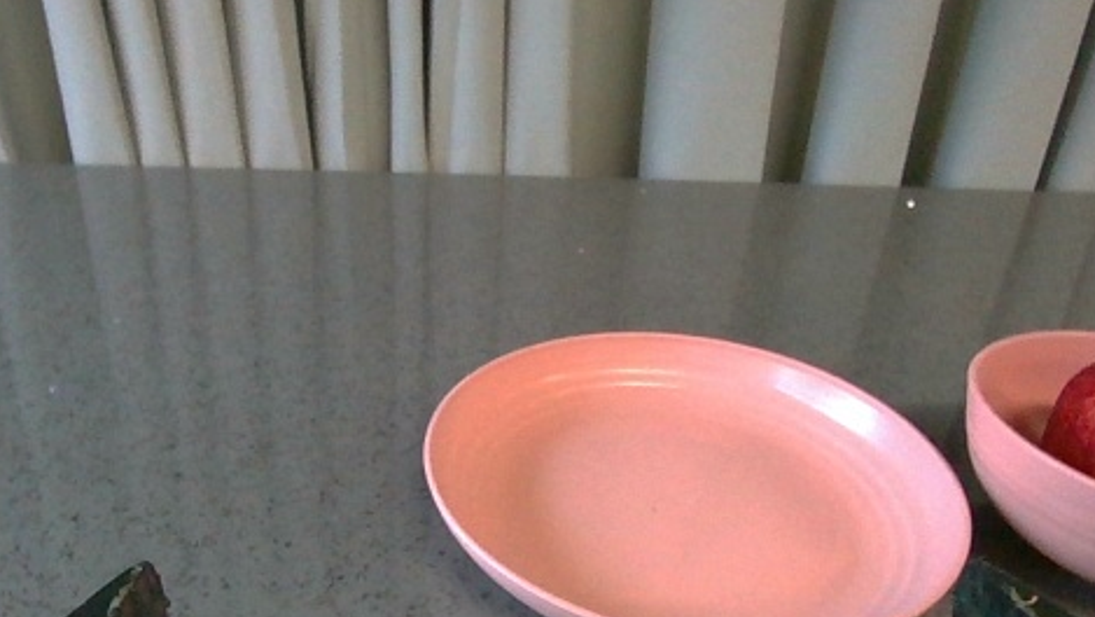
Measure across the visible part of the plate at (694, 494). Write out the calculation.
True span ≈ 18.6 cm
Edges: (422, 446), (967, 556)
Apparent span = √((967 - 422)² + (556 - 446)²) = 556 px
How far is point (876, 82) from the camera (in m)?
0.687
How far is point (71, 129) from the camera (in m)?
0.735
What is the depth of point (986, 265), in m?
0.596
